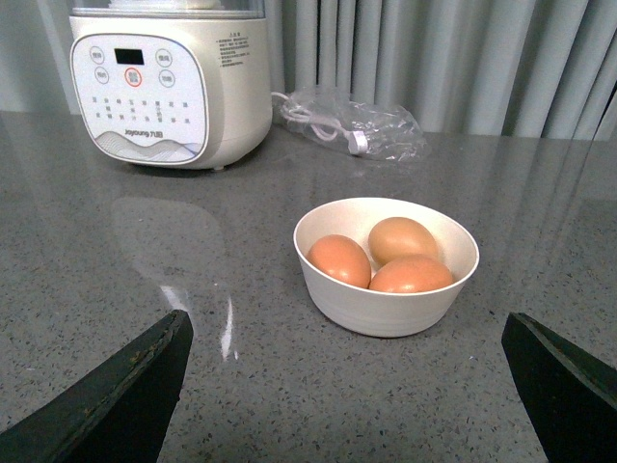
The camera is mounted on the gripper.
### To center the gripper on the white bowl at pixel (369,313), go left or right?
Right

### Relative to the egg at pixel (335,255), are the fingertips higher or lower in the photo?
Lower

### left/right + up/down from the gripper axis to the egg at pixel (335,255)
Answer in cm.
0.8 cm to the right; 6.4 cm down

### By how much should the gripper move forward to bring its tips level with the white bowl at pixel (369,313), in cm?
9.0 cm

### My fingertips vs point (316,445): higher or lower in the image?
Higher

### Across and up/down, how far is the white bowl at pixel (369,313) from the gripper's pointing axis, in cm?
2.6 cm to the right; 7.6 cm down

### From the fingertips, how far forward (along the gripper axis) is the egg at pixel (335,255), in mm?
132 mm

